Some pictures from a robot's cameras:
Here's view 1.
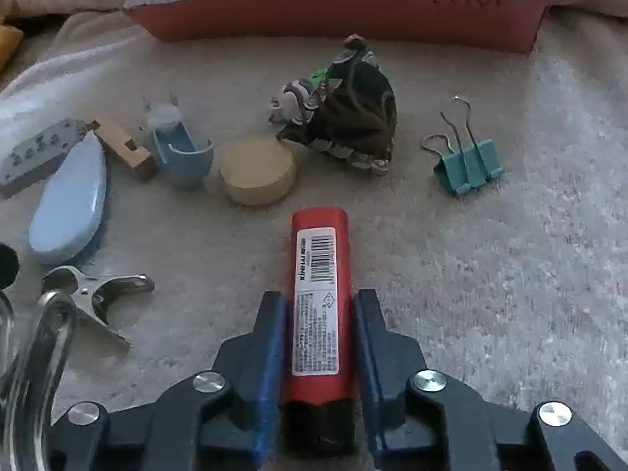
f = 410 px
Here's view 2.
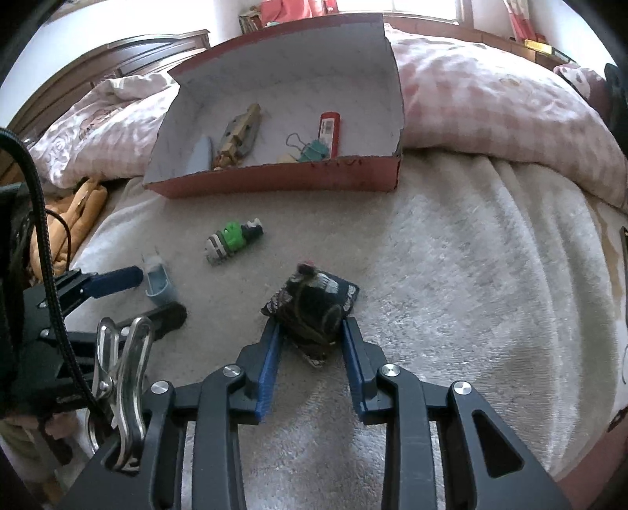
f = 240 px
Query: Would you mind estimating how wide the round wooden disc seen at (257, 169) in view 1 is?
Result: Approximately 33 millimeters
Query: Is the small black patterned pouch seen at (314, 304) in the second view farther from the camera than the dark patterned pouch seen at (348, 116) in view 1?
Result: Nope
